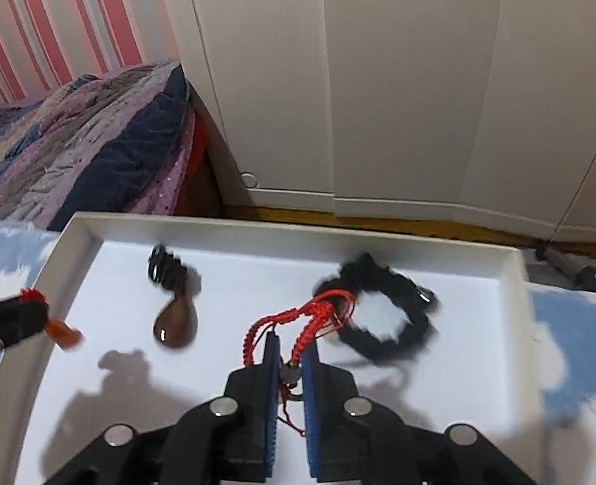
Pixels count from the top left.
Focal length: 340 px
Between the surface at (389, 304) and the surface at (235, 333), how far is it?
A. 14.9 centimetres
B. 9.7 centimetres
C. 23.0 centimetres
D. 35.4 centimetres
B

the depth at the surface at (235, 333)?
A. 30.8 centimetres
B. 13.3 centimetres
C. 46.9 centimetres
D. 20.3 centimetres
D

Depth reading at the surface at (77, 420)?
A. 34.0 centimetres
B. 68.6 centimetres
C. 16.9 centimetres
C

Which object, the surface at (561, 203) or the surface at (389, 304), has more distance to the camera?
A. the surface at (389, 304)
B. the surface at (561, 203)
B

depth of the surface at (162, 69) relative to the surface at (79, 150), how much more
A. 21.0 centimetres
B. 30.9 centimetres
B

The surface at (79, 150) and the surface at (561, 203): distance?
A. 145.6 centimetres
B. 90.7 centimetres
A

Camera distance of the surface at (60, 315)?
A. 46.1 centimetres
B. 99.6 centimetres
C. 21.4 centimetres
C

